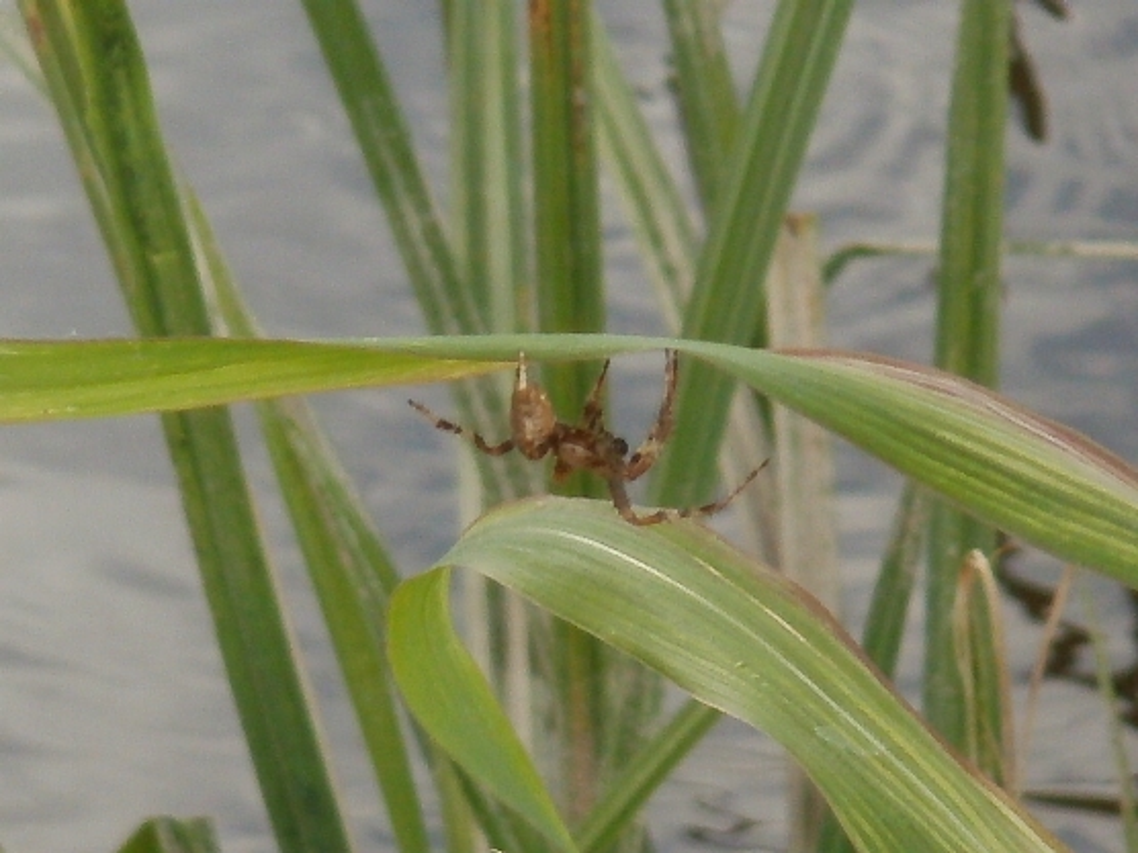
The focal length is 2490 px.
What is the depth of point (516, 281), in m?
0.26
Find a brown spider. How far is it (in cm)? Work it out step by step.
Location: (588, 440)
Endpoints: (412, 399), (743, 485)
Span in the image = sqrt((743 - 412)**2 + (485 - 399)**2) = 342 px
Real span ~ 3.1 cm
Distance from the camera = focal length * real span / span in the image = 2490 * 3.1 / 342 = 22.6 cm
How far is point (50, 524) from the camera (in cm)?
33.4
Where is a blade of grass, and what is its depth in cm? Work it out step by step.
Location: (645, 181)
Endpoints: (596, 17), (678, 328)
Span in the image = sqrt((678 - 596)**2 + (328 - 17)**2) = 322 px
Real span ~ 3.7 cm
Distance from the camera = focal length * real span / span in the image = 2490 * 3.7 / 322 = 28.6 cm
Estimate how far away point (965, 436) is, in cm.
15.5
